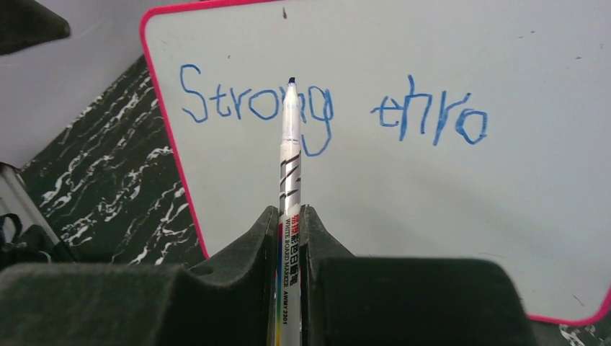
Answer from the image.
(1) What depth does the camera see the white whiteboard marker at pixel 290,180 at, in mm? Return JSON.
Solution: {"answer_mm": 141}
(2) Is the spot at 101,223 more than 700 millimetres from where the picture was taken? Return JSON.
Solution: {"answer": false}
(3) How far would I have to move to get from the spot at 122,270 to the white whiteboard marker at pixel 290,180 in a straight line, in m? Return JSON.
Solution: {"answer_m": 0.107}
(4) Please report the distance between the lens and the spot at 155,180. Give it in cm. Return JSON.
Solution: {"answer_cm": 52.2}
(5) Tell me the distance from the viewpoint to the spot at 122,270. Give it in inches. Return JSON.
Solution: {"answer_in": 1.4}
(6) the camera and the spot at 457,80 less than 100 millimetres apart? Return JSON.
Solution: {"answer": false}
